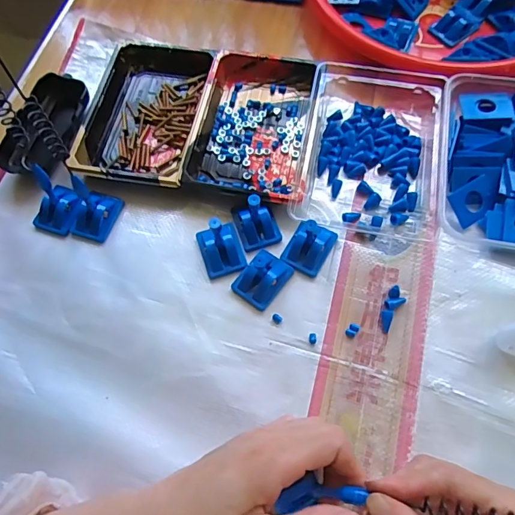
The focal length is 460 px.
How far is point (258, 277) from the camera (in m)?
0.363
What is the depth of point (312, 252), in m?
0.365
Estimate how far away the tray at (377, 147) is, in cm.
41.0
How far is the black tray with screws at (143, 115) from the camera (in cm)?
44.3
